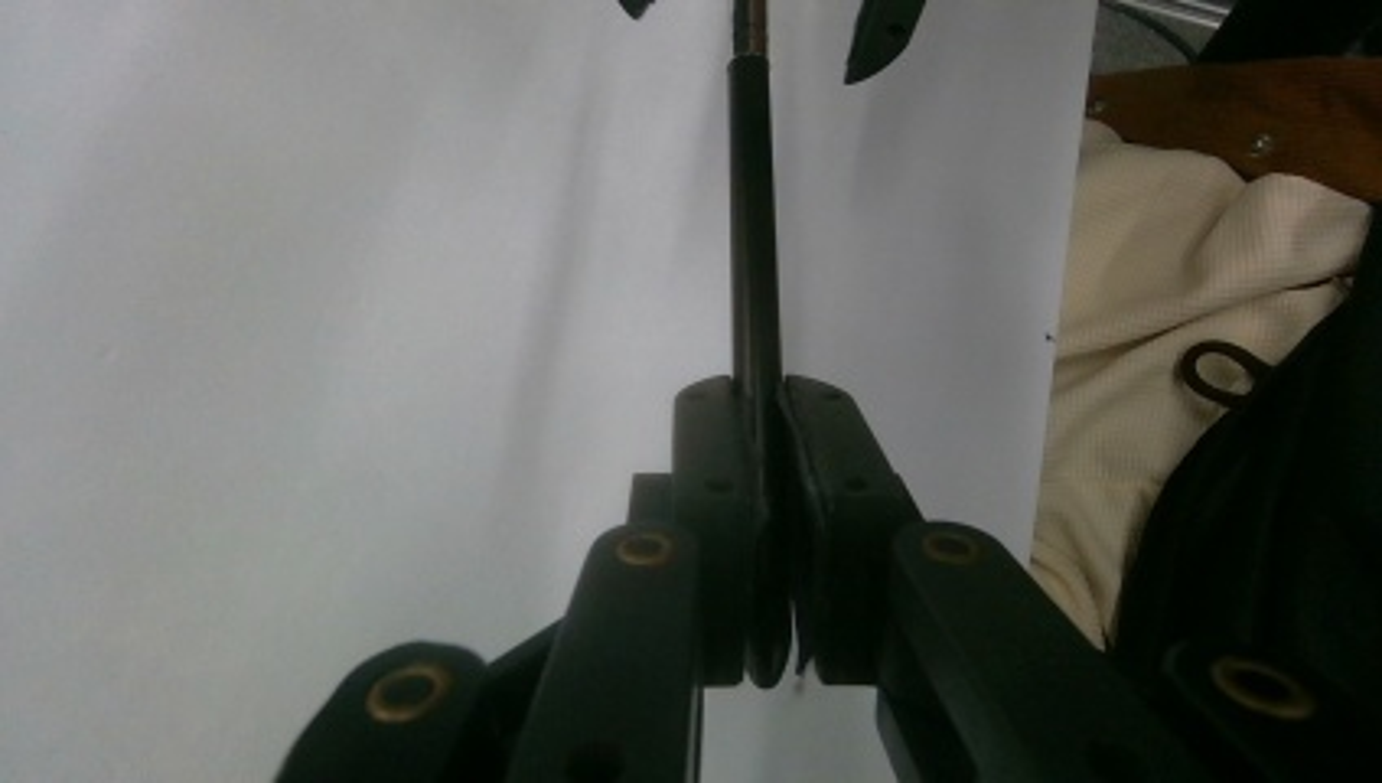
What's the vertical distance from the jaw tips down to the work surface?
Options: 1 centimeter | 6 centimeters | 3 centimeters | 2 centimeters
6 centimeters
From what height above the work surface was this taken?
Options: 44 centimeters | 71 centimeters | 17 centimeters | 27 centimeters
17 centimeters
